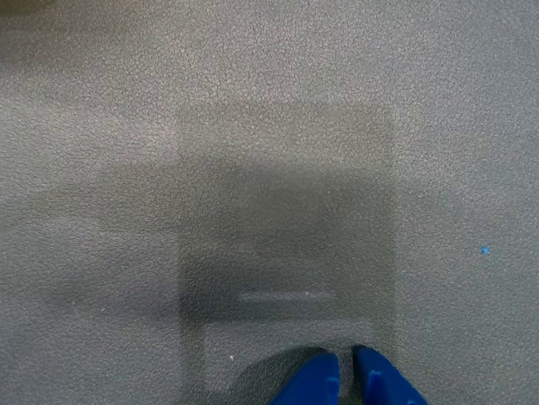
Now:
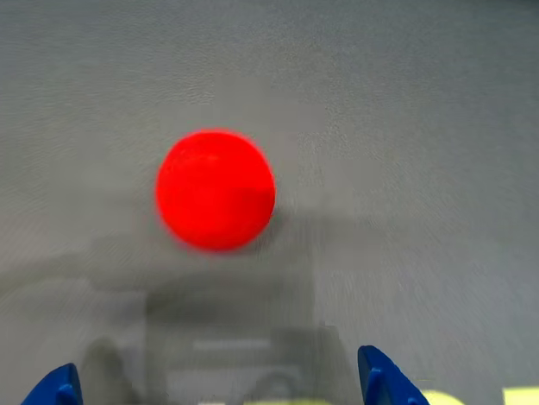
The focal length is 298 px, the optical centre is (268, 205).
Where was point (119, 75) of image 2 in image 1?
out of view
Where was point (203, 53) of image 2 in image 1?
out of view
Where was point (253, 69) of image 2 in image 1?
out of view
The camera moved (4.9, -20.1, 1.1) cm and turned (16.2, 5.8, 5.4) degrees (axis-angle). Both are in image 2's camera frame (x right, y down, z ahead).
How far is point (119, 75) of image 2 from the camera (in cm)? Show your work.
Match in image 1: out of view, so can't triangulate
Depth by eye ≈ 16.0 cm
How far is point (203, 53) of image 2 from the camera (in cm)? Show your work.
Match in image 1: out of view, so can't triangulate
Depth by eye ≈ 16.9 cm
